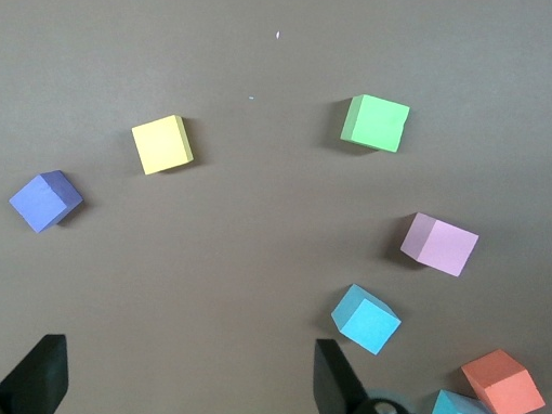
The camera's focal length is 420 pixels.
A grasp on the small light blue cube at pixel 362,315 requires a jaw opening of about 3.1 inches.
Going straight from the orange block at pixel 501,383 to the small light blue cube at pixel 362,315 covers 8.5 inches.
